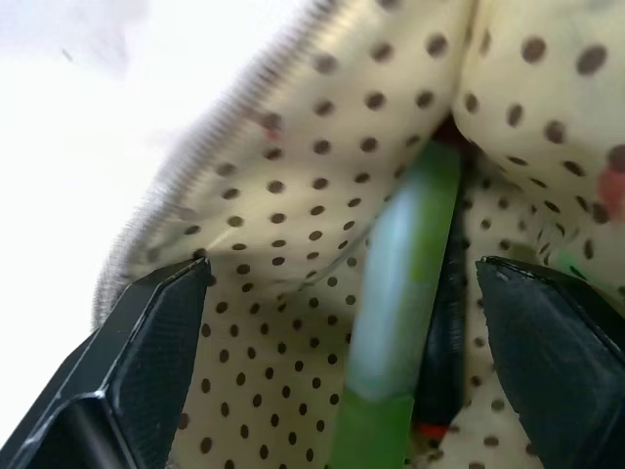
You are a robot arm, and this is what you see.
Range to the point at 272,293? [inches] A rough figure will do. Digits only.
5
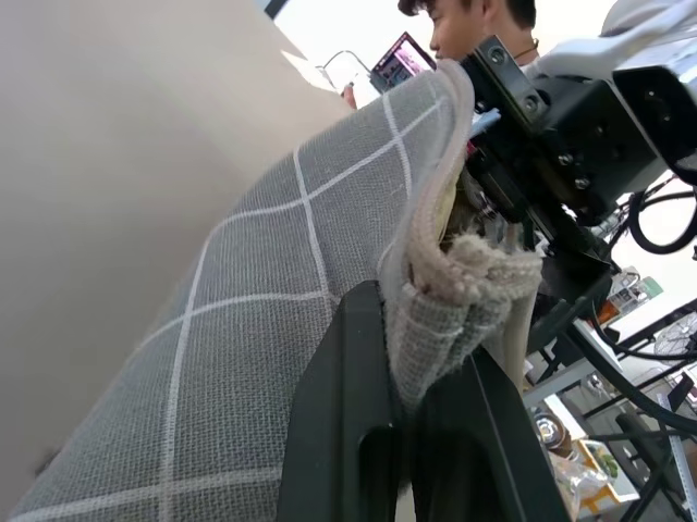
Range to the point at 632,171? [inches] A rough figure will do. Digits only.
6
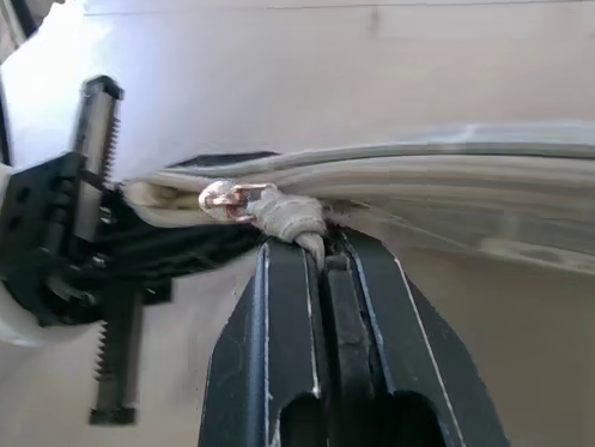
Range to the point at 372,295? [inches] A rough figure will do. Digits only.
3
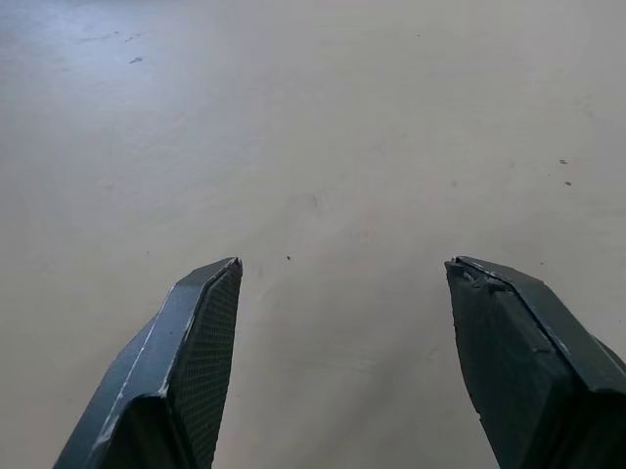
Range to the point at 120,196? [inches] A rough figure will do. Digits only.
7
